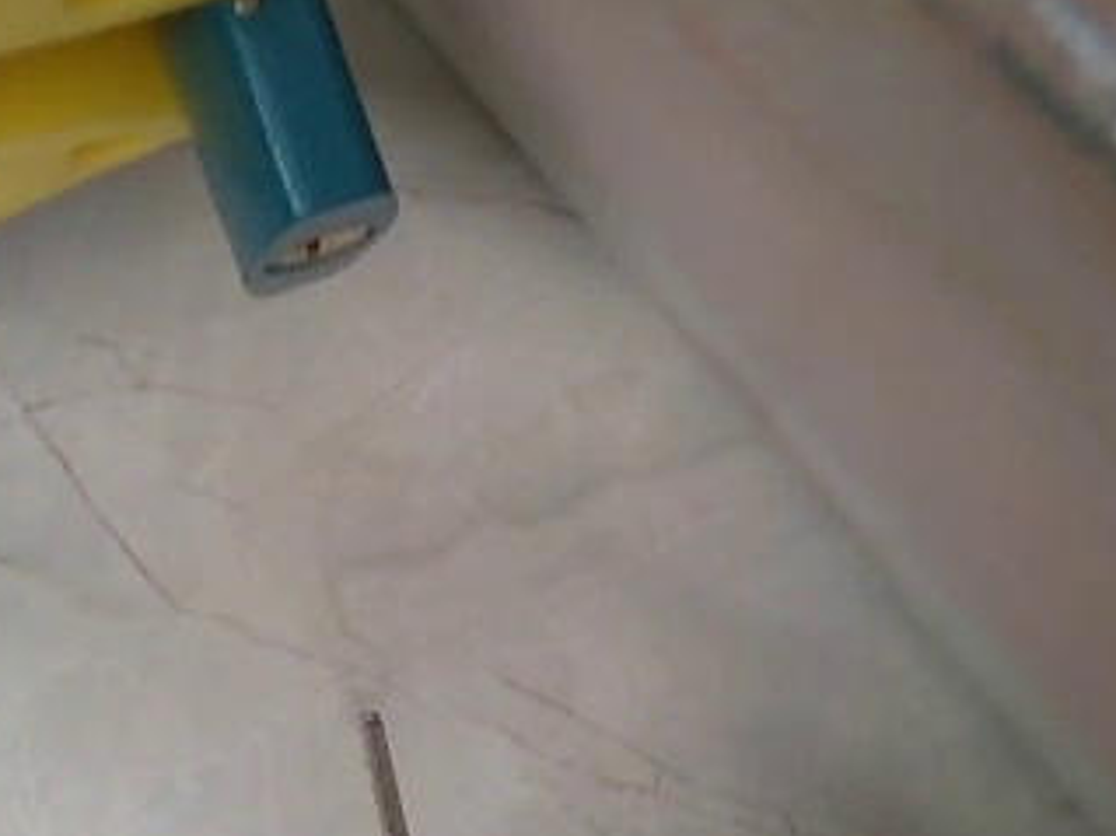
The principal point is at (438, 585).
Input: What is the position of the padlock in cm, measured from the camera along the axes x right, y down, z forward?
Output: -1.0, -2.9, 8.9
